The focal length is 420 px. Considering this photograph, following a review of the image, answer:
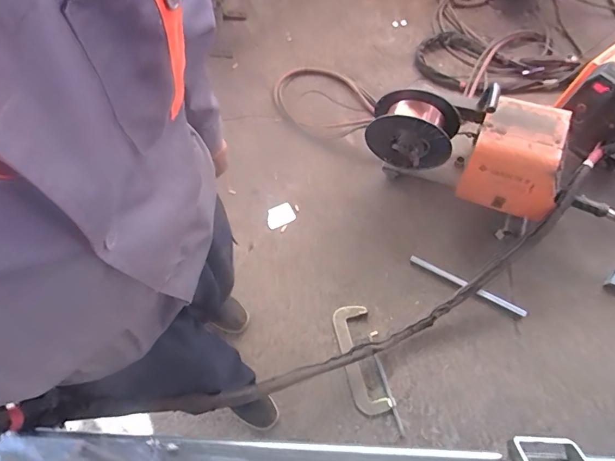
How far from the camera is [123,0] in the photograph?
191 mm

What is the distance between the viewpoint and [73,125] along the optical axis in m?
0.19

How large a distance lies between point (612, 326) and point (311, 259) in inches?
38.88

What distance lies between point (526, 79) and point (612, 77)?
0.50 m

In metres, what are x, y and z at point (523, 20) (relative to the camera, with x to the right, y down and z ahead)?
(0.920, -0.900, 1.892)

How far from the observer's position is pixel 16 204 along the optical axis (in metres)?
0.20

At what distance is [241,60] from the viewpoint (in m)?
1.95

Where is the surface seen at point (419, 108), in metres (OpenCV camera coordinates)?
(0.343, -0.378, 1.336)

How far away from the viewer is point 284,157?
1639mm

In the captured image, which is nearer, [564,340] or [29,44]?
[29,44]

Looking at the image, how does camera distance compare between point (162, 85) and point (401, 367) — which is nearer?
point (162, 85)

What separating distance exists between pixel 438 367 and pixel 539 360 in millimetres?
326

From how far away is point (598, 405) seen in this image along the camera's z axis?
1.35m

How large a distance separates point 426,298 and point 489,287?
20.8cm

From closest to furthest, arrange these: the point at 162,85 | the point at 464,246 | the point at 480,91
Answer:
the point at 162,85
the point at 464,246
the point at 480,91

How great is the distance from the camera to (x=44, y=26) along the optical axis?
166mm

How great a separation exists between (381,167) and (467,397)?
0.82m

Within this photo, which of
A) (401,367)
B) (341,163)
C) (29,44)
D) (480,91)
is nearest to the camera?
(29,44)

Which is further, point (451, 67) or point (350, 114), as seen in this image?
point (451, 67)

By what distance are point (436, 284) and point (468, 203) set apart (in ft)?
1.02

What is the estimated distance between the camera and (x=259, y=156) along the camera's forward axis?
1622 millimetres

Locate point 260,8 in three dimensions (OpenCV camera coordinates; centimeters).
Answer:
(-23.3, -107.9, 203.0)

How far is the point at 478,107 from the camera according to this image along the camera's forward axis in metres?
1.34
